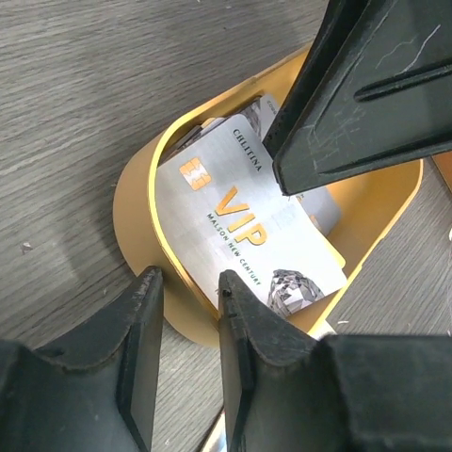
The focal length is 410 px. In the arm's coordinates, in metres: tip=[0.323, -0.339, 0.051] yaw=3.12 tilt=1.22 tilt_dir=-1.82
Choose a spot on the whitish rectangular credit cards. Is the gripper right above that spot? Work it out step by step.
Whitish rectangular credit cards: pixel (249, 226)
Where the gripper would land: (189, 277)
Error right in the picture ≈ 0.022 m
Error up in the picture ≈ 0.020 m
Picture right, in the arm's axes = (cos(yaw), sin(yaw)) = (cos(3.12), sin(3.12)) = (-1.000, 0.022)
Picture up, in the arm's axes = (-sin(yaw), cos(yaw)) = (-0.022, -1.000)
Move = error right × picture right + error up × picture up = 0.022 × (-1.000, 0.022) + 0.020 × (-0.022, -1.000) = (-0.022, -0.020) m
Goal = tip + move = (0.323, -0.339) + (-0.022, -0.020) = (0.301, -0.359) m
Distance to move = √((-0.022)² + (-0.020)²) = 0.030 m
Lined up (within 0.02 m)? 0.030 ≥ 0.02, so no
